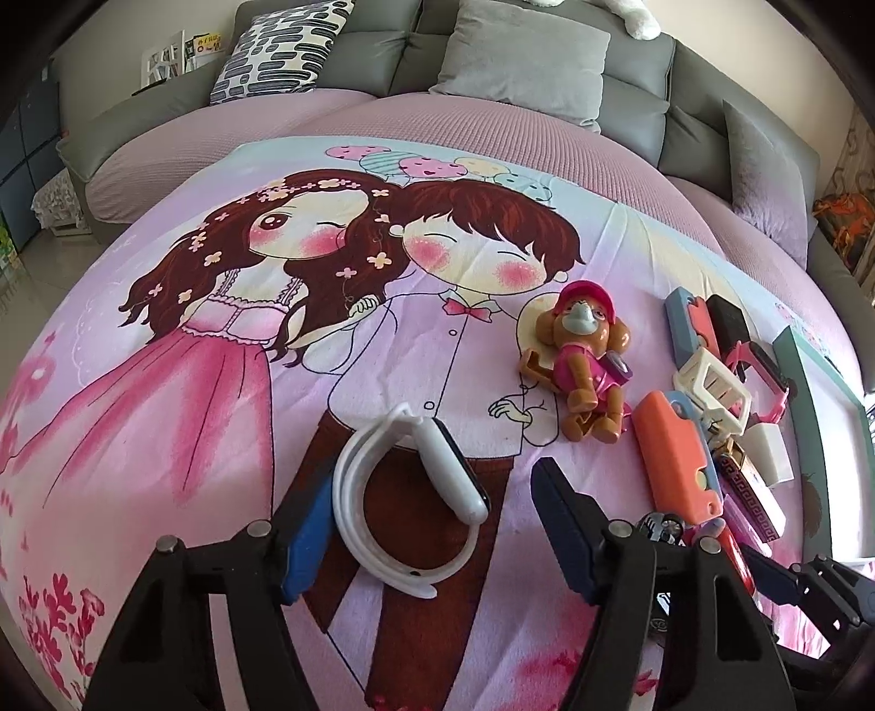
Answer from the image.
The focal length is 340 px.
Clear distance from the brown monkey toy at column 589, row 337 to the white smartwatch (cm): 5.1 centimetres
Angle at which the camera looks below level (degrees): 52°
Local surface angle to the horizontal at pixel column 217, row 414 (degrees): 0°
